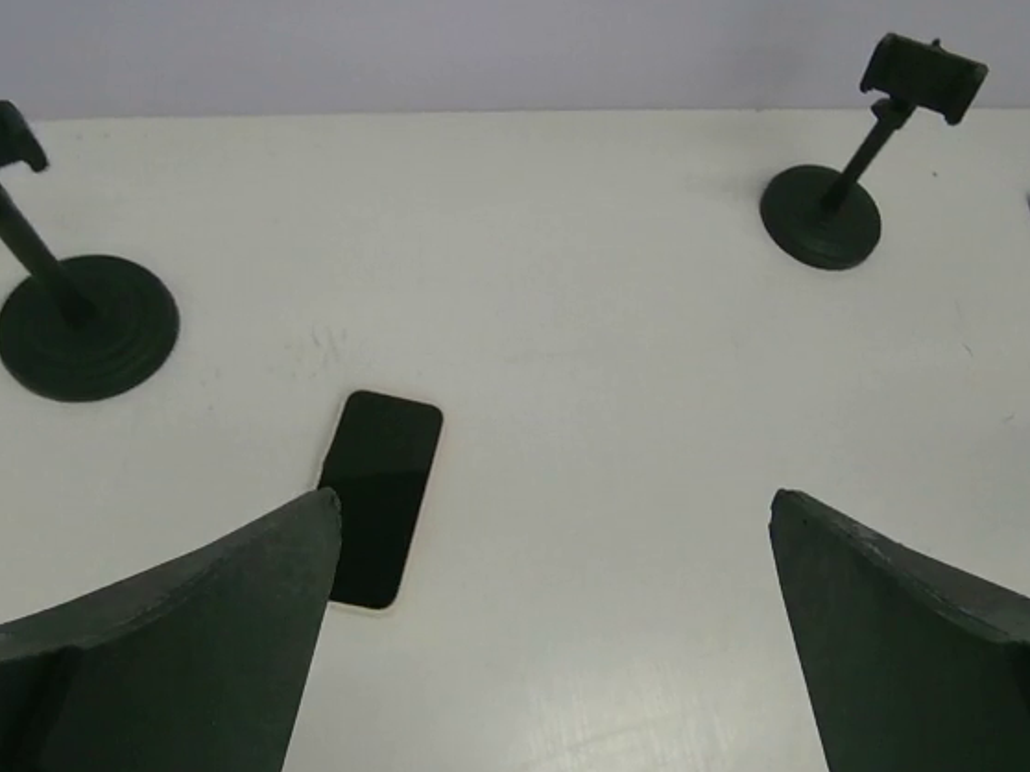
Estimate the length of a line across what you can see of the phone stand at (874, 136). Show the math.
Physical size ~ 19.3 cm
Edge pixels: (795, 255), (938, 41)
Size in pixels = sqrt((938 - 795)**2 + (255 - 41)**2) = 257 px
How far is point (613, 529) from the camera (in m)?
0.507
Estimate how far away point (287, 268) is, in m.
0.552
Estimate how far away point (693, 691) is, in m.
0.470
